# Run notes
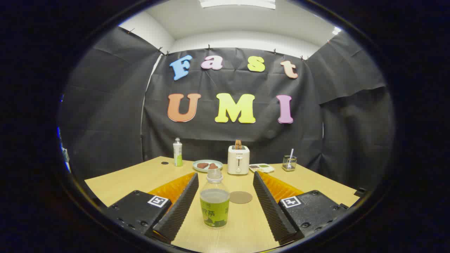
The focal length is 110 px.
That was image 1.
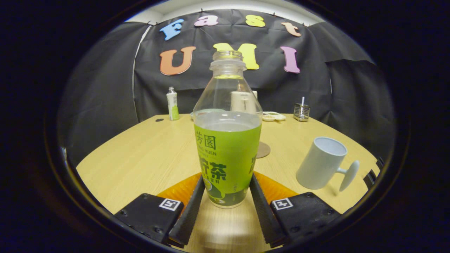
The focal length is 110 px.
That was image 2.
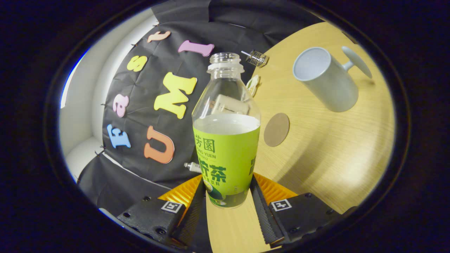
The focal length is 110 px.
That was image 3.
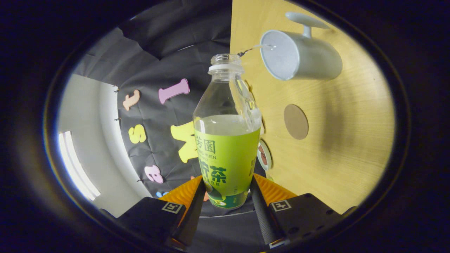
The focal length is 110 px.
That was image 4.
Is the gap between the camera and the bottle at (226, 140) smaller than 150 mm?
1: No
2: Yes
2
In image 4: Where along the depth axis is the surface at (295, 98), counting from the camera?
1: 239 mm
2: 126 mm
1
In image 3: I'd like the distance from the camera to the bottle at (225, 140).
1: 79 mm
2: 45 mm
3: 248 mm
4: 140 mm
1
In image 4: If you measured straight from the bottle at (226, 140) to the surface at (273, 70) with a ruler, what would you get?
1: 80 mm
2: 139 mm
2
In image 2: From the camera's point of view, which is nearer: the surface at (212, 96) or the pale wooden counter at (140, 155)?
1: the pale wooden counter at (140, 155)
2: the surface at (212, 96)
2
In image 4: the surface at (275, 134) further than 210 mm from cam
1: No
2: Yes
2
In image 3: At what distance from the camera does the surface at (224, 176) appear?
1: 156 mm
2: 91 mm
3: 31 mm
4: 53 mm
2
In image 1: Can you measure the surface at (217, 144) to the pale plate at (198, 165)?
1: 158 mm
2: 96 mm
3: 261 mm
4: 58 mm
3
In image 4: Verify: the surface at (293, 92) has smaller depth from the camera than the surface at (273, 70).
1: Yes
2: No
2
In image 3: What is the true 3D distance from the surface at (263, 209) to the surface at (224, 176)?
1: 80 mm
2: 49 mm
2
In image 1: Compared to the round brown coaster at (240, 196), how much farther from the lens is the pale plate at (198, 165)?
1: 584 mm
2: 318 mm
2
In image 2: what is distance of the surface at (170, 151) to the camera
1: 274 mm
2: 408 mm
1
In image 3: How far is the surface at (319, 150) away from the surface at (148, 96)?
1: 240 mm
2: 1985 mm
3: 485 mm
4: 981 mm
4
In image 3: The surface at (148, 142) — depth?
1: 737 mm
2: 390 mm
1
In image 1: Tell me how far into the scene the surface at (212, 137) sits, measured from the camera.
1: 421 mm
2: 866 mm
2
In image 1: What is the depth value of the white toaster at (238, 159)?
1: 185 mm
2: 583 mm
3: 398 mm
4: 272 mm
2
